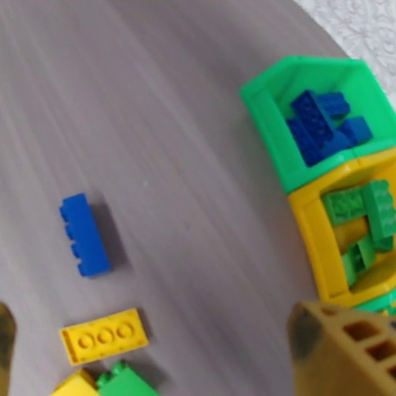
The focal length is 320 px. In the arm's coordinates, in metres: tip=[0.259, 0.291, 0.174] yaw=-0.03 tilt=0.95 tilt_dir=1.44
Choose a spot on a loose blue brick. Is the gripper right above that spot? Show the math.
Loose blue brick: at (85, 234)
Going straight down, the gripper lands at: (131, 320)
Error right in the image: about -0.037 m
Error up in the image: about 0.064 m
Image right, in the arm's axes = (cos(yaw), sin(yaw)) = (cos(-0.03), sin(-0.03)) = (1.000, -0.030)
Image up, in the arm's axes = (-sin(yaw), cos(yaw)) = (0.030, 1.000)
Move = error right * image right + error up * image up = -0.037 * (1.000, -0.030) + 0.064 * (0.030, 1.000) = (-0.035, 0.065) m
New position = tip + move = (0.259, 0.291) + (-0.035, 0.065) = (0.224, 0.356) m
Distance to move = sqrt((-0.035)^2 + 0.065^2) = 0.074 m
Lined up (within 0.02 m)? 0.074 >= 0.02, so no
